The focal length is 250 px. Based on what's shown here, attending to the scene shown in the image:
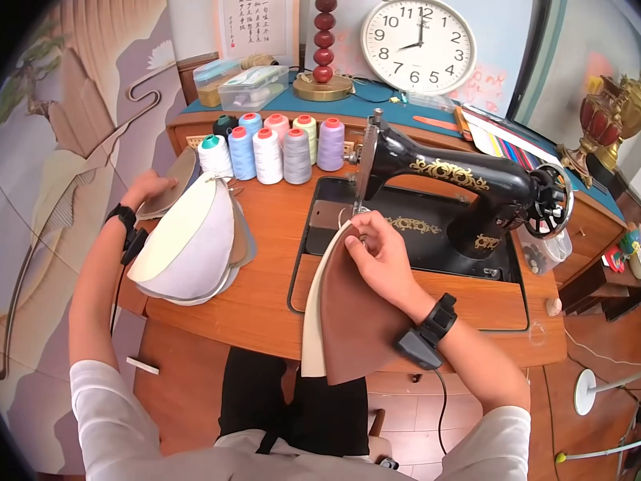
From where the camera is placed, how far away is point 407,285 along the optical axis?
0.292 metres

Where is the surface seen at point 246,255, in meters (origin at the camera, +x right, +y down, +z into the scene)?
(-0.116, 0.023, 0.372)

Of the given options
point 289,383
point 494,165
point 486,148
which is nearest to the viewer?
point 494,165

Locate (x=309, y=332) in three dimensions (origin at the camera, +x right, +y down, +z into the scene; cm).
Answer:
(-1.6, 11.9, 30.6)

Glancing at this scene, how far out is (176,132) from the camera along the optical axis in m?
0.529

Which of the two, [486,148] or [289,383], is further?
[289,383]

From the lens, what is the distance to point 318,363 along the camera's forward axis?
0.289m

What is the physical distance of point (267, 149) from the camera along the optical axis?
415 millimetres

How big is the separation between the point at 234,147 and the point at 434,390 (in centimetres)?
125.8

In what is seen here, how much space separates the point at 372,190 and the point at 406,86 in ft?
1.480

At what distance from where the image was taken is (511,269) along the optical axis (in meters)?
0.397

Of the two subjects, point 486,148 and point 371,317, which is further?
point 486,148

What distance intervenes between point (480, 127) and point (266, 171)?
18.98 inches

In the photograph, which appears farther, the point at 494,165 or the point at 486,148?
the point at 486,148

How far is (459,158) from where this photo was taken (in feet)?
0.921

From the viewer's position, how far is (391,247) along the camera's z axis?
29.7cm

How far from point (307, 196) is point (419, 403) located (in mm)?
1125

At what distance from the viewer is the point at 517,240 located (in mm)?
405

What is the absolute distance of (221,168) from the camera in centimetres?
45.1

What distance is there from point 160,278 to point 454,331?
405 millimetres

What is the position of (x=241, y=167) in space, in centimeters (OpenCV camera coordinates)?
(-15.8, -14.5, 45.6)

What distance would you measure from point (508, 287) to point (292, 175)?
46.3 centimetres

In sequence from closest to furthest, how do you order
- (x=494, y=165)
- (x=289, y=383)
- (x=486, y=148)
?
1. (x=494, y=165)
2. (x=486, y=148)
3. (x=289, y=383)
